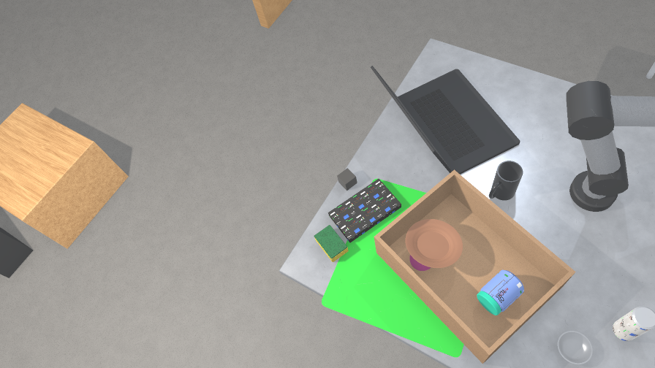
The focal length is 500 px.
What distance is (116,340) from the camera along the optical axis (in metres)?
2.316

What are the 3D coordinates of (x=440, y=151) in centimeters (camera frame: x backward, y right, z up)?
(-155.4, 35.2, 10.2)

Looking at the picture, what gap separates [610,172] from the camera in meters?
1.265

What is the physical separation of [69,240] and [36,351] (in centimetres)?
54.9

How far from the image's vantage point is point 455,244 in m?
1.344

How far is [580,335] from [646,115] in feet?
1.808

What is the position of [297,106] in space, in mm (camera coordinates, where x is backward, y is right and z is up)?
(-2832, -173, 439)

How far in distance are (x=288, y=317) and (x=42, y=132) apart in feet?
5.140

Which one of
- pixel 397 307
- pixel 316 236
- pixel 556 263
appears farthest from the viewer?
pixel 316 236

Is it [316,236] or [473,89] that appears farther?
[473,89]

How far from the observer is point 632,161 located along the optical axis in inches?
57.48

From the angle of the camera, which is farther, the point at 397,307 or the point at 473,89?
the point at 473,89

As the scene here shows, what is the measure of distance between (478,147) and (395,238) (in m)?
0.401

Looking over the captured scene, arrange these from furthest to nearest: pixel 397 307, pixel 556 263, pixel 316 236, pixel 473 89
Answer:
1. pixel 473 89
2. pixel 316 236
3. pixel 397 307
4. pixel 556 263

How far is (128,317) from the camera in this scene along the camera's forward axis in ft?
7.753

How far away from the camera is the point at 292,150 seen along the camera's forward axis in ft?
8.828

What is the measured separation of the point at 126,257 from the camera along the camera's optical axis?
2.520 metres

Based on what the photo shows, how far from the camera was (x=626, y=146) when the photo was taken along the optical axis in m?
1.485

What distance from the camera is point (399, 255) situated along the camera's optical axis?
55.84 inches

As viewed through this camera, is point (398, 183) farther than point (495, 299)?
Yes

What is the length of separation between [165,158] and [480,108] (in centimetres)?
183.5

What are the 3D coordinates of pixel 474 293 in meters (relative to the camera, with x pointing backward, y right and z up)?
(-1.336, 0.393, -0.295)

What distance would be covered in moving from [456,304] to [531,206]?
14.59 inches
